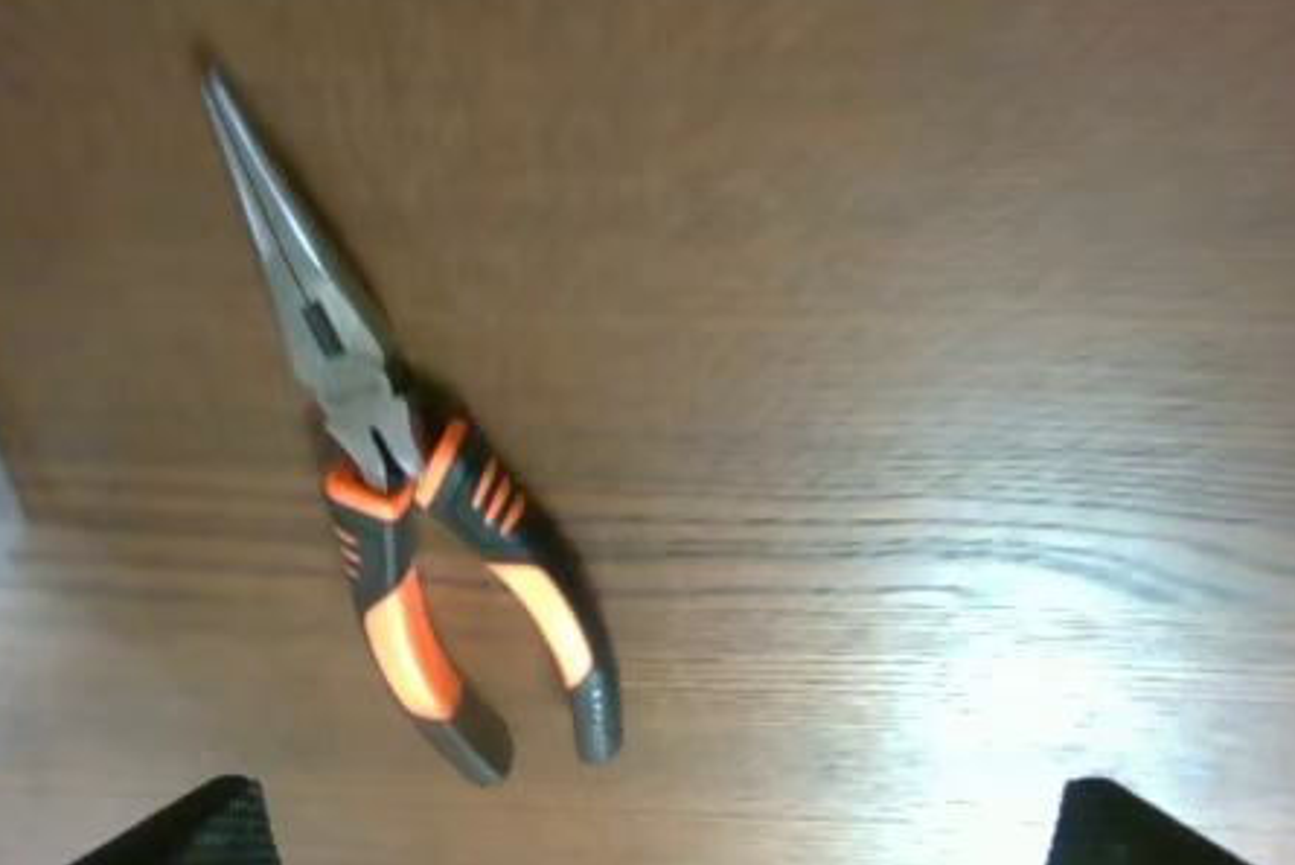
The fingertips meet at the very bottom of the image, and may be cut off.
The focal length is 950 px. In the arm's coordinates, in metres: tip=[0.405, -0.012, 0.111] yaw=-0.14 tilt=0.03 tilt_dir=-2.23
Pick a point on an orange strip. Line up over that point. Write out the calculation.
Orange strip: at (528, 581)
Where the gripper would land: (670, 399)
Error right in the picture ≈ -0.030 m
Error up in the picture ≈ -0.038 m
Picture right, in the arm's axes = (cos(yaw), sin(yaw)) = (cos(-0.14), sin(-0.14)) = (0.990, -0.140)
Picture up, in the arm's axes = (-sin(yaw), cos(yaw)) = (0.140, 0.990)
Move = error right × picture right + error up × picture up = -0.030 × (0.990, -0.140) + (-0.038) × (0.140, 0.990) = (-0.035, -0.033) m
Goal = tip + move = (0.405, -0.012) + (-0.035, -0.033) = (0.370, -0.045) m
Length of the move = √((-0.035)² + (-0.033)²) = 0.048 m
Lined up to begin with (within 0.02 m)? 0.048 ≥ 0.02, so no
